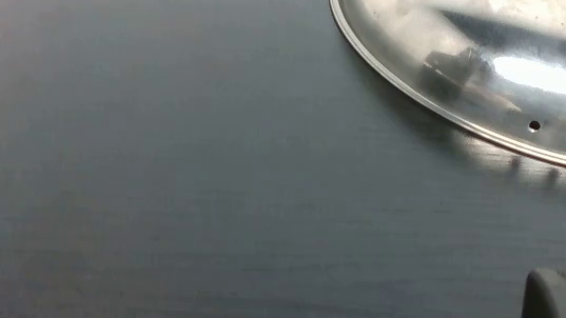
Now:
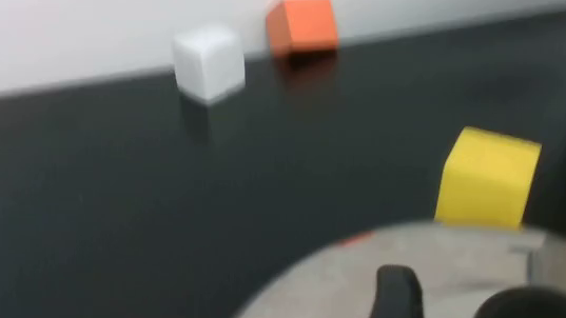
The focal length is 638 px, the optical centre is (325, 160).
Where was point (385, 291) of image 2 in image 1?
on the gripper
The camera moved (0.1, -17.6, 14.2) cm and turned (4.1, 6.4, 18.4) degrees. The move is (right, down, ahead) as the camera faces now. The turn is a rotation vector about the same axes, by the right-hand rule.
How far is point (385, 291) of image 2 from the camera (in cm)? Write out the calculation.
Same point in image 1: it moves with the camera, so can't triangulate
Estimated depth ≈ 10.1 cm
